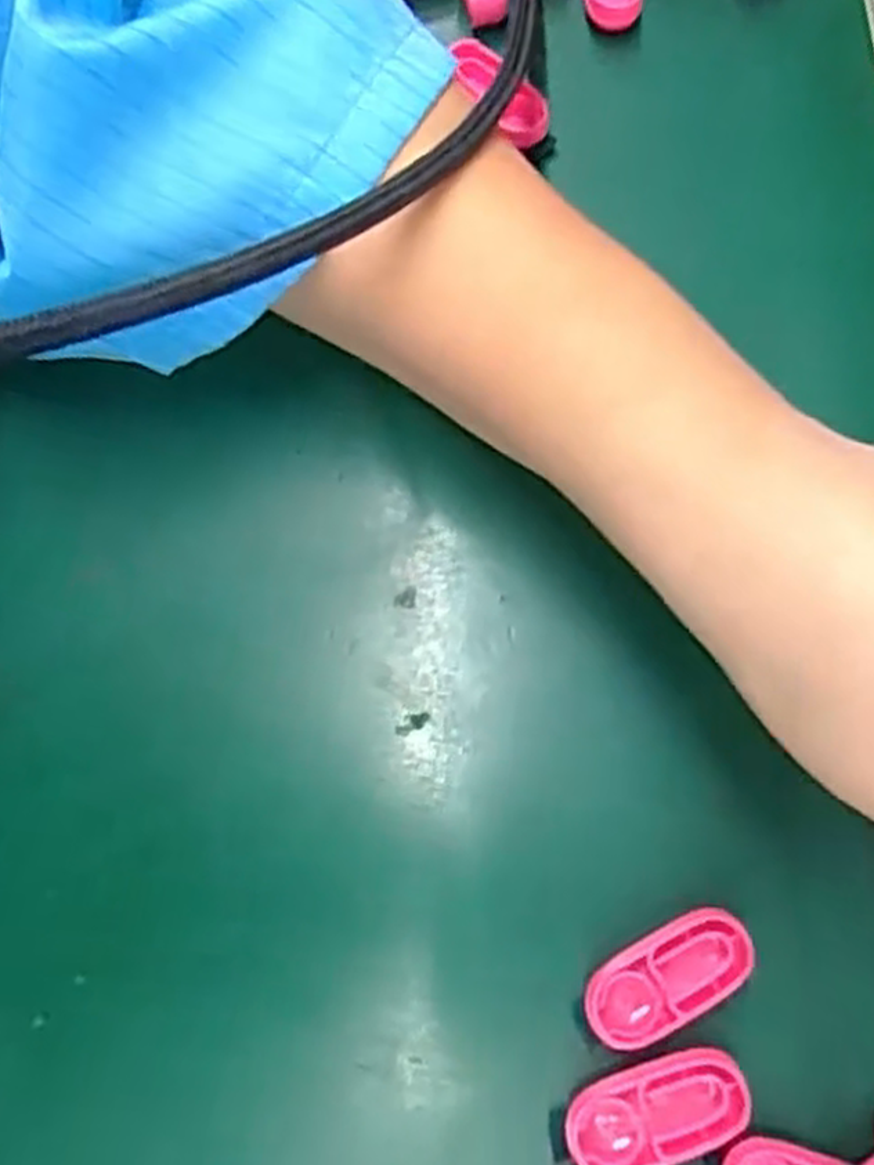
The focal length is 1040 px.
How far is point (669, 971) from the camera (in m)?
0.197
